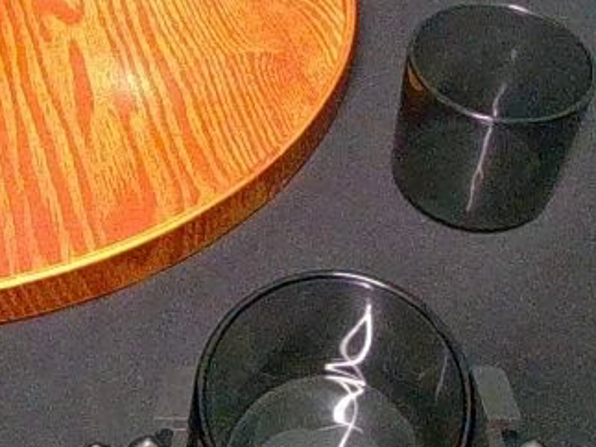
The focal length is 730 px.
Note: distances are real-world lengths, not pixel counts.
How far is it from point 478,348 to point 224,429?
3.64 inches

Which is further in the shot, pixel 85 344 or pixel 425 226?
pixel 425 226

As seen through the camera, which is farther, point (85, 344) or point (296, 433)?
point (85, 344)

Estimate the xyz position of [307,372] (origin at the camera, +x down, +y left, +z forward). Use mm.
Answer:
(42, -3, 212)

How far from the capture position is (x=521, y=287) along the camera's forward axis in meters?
0.255

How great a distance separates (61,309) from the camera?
0.250 metres

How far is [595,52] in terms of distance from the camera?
1.096ft

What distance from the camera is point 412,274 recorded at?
259 millimetres

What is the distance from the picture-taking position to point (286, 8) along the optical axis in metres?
0.348

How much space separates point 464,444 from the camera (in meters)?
0.171

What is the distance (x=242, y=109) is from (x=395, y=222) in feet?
0.270

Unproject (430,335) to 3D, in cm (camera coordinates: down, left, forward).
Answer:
(2.8, -3.4, 18.8)

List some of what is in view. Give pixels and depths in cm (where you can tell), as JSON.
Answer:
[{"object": "glass", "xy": [334, 394]}, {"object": "tray", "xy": [83, 163], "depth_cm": 28.6}]

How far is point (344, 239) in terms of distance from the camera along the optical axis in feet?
0.881

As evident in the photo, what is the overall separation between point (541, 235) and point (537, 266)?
15mm

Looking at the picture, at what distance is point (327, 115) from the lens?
29.5cm

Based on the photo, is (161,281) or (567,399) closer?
(567,399)

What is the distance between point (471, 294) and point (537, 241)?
0.119 ft
